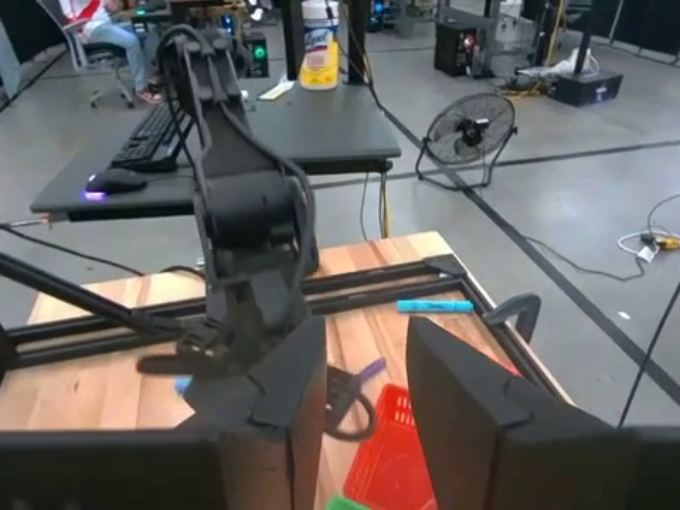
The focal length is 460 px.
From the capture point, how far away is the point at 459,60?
16.549 feet

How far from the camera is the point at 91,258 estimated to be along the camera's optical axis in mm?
2249

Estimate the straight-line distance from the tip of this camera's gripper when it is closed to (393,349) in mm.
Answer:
602

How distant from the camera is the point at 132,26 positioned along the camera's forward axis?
415.3 centimetres

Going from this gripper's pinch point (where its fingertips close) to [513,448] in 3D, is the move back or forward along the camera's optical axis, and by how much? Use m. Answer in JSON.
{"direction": "back", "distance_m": 0.050}

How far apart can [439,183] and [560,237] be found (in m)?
0.841

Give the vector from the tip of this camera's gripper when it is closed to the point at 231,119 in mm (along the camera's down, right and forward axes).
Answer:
(-128, -94, 257)

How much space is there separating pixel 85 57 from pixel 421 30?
4699 millimetres

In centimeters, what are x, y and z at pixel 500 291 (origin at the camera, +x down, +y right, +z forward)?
(16.6, 73.7, 212.6)

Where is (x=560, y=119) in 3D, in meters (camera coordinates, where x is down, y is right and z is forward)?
(-1.148, 1.868, 3.938)

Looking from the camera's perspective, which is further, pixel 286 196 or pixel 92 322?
pixel 92 322

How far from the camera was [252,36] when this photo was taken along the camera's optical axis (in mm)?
4732

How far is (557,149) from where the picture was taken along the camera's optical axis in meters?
3.427

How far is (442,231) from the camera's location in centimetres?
255.4

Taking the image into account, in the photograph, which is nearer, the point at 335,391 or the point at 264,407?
the point at 264,407

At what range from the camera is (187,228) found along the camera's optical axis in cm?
254.2

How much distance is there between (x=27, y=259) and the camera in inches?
91.98

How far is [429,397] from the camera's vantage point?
3.46 inches

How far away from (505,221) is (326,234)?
1022mm

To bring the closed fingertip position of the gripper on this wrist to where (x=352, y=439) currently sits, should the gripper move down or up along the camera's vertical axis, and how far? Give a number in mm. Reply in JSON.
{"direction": "down", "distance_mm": 203}

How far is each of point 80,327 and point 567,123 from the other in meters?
4.065

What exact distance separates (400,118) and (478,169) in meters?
1.144

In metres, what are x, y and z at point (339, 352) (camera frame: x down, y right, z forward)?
(0.146, -0.002, 0.690)

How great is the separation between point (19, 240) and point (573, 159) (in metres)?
3.583

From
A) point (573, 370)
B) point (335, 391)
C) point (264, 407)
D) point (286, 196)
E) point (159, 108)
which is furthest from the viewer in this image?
point (573, 370)

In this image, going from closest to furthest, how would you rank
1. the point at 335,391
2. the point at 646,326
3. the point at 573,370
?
the point at 335,391
the point at 573,370
the point at 646,326
